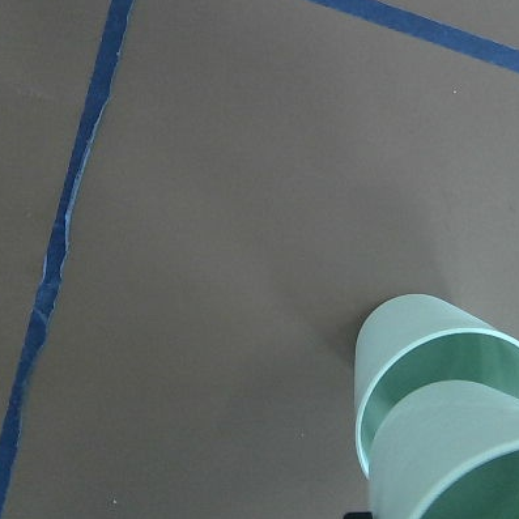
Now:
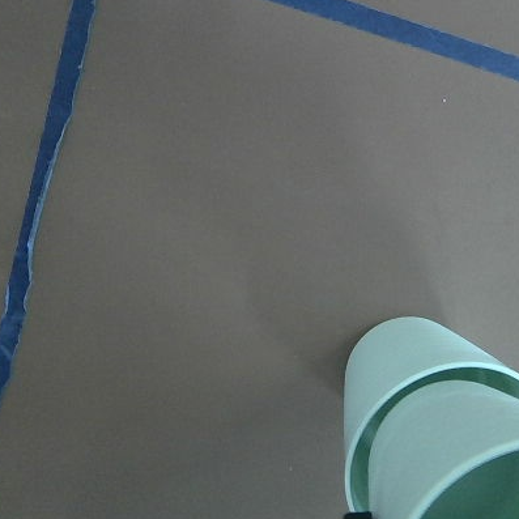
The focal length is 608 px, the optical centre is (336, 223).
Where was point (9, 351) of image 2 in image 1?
[45, 315]
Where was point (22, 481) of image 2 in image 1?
[53, 438]
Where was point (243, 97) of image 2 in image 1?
[268, 85]
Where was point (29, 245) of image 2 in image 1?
[67, 217]
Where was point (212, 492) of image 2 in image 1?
[229, 454]
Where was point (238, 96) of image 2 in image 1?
[263, 83]
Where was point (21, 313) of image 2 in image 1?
[57, 280]
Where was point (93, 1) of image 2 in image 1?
out of view
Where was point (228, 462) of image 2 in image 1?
[244, 426]
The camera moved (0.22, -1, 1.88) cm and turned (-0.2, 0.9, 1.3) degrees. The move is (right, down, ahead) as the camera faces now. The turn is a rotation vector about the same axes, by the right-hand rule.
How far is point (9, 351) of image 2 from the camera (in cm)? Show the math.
Same point in image 1: (45, 315)
Lens distortion: small
With the camera's turn undone = (45, 315) rotated by (0.2, -0.9, -1.3) degrees = (35, 320)
Disparity in y = 320 − 351 = -31 px
Pixels from centre = 320 − 223 = 97 px
Depth = (focal length × move down − pixels from centre × move ahead) / disparity = (608 × (-1) − 97 × 1.88) / (-31) = (-608 − 182.36) / (-31) = -790.36 / (-31) = 25.5 cm
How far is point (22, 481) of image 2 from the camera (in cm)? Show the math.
Same point in image 1: (53, 438)
Lens distortion: small
With the camera's turn undone = (53, 438) rotated by (0.2, -0.9, -1.3) degrees = (47, 444)
Disparity in y = 444 − 481 = -37 px
Pixels from centre = 444 − 223 = 221 px
Depth = (focal length × move down − pixels from centre × move ahead) / disparity = (608 × (-1) − 221 × 1.88) / (-37) = (-608 − 415.48) / (-37) = -1023.48 / (-37) = 27.7 cm
